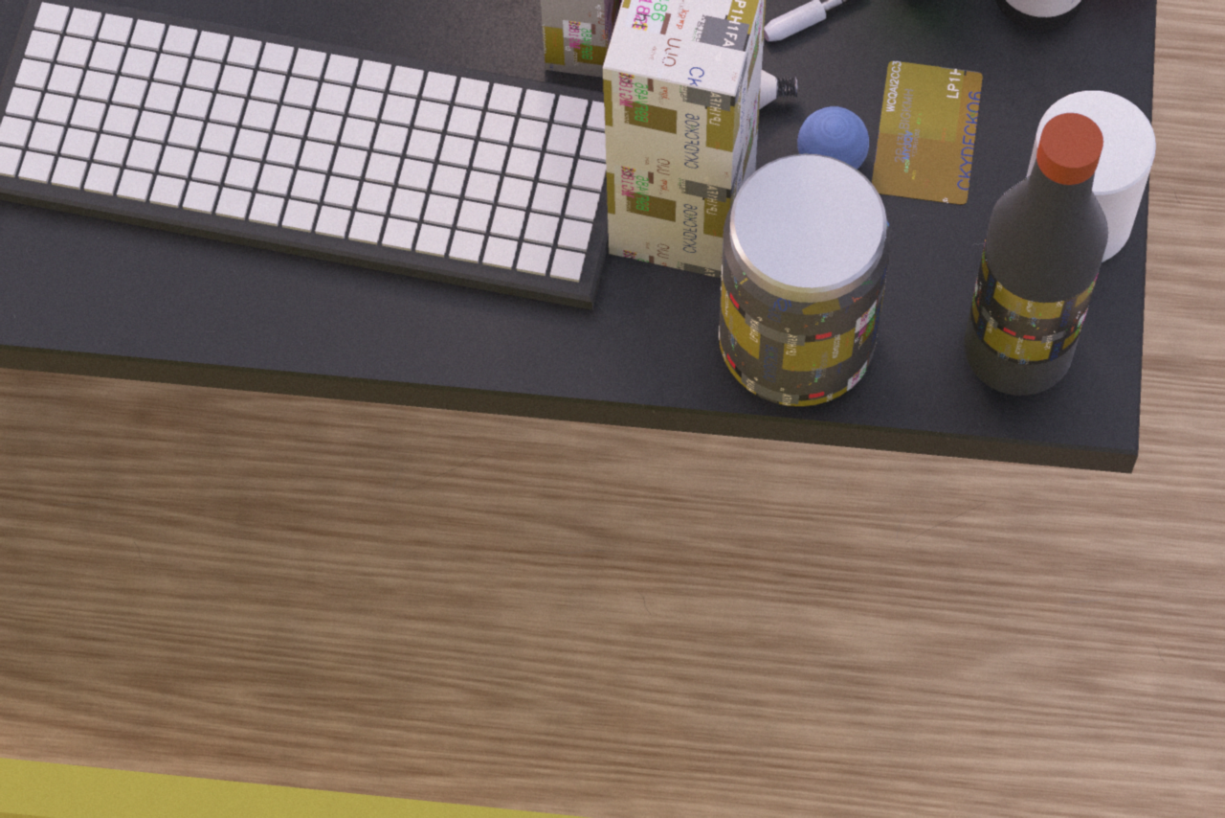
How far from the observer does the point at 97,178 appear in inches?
65.64

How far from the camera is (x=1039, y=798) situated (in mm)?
2256

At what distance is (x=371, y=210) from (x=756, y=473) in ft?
2.518

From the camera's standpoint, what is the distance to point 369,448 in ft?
7.806

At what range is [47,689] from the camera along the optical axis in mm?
2302

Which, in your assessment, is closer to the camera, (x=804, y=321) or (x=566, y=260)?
(x=804, y=321)

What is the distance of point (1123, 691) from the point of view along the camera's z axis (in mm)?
2289

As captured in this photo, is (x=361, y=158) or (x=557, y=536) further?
(x=557, y=536)

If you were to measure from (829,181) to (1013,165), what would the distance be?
199 mm

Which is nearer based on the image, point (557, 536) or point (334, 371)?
point (334, 371)

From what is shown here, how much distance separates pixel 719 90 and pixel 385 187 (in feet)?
0.870

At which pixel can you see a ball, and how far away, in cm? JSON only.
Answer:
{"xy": [835, 136], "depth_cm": 164.7}

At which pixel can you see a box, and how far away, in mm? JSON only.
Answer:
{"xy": [679, 125], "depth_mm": 1510}

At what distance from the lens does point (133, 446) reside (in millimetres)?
2383

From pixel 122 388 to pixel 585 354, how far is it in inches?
33.64

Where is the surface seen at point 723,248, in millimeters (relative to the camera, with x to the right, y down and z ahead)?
(57, -82, 1528)

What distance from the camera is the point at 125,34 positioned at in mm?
1705

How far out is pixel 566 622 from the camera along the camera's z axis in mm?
2318

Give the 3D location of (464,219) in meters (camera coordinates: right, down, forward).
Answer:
(-0.082, -0.105, 1.654)
